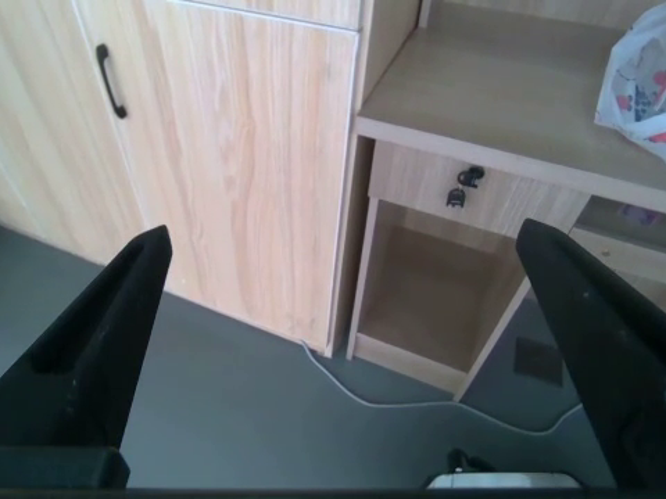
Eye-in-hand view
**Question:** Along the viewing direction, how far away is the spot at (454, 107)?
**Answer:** Looks like 60.5 cm.

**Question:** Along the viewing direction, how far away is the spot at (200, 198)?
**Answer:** I'd estimate 76.9 cm.

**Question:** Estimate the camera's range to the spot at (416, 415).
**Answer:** The depth is 96.5 cm.

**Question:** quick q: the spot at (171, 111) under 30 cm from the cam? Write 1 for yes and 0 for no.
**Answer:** 0

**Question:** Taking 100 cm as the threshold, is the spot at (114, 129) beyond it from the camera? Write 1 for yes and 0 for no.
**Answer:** 0

